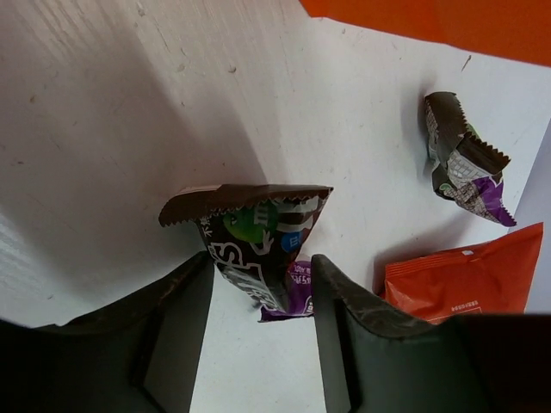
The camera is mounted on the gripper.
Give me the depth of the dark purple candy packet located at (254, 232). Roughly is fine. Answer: roughly 11cm
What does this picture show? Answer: Two dark gripper fingers are on either side of a small brown and purple snack packet on a white surface, with another similar packet and some orange-red packaging nearby.
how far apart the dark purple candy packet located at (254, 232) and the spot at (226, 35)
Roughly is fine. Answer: roughly 7cm
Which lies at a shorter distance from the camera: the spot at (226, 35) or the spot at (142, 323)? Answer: the spot at (142, 323)
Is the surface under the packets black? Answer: No, it's white.
